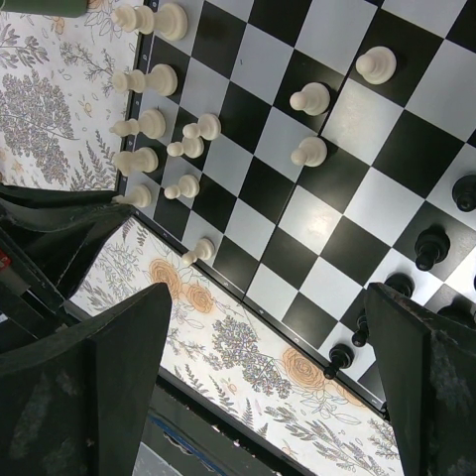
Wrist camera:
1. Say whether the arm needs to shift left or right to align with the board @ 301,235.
right
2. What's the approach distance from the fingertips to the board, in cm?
7.4 cm
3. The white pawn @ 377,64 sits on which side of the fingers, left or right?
right
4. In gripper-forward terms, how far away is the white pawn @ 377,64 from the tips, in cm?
8.3 cm
